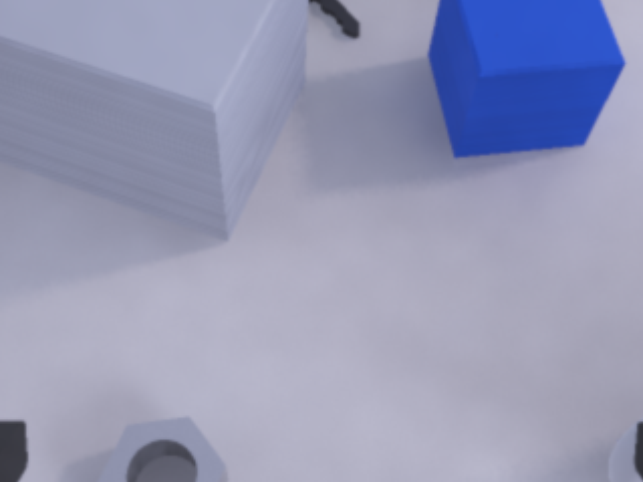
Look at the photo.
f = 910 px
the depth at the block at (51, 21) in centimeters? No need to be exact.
It's roughly 21 cm from the lens.
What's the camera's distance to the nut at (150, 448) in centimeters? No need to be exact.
The camera is 22 cm from the nut at (150, 448).
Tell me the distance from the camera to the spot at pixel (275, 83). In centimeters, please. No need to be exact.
Approximately 24 cm.
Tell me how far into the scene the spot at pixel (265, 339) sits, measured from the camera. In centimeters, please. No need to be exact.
Close to 24 cm.
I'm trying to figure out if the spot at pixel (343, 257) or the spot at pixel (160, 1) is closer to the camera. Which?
Looks like the spot at pixel (160, 1).
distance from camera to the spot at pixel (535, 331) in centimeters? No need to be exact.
The depth is 25 cm.
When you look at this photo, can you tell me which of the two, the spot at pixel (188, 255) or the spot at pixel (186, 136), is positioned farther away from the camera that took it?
The spot at pixel (188, 255), it's more distant.
